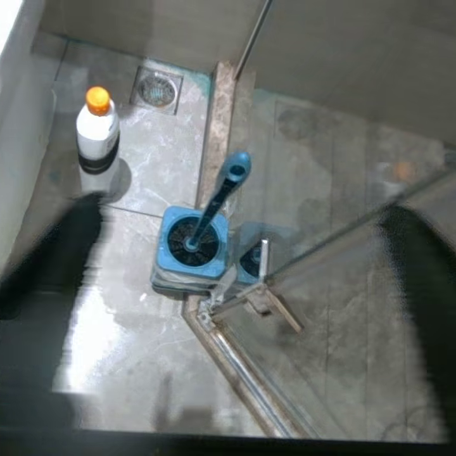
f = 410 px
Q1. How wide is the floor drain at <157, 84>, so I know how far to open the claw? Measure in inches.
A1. Best guess: 3.7 in.

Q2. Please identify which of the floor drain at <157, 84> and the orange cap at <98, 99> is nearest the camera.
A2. The orange cap sits closer.

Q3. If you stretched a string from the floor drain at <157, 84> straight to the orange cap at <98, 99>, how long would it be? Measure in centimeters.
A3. It's about 36.5 cm.

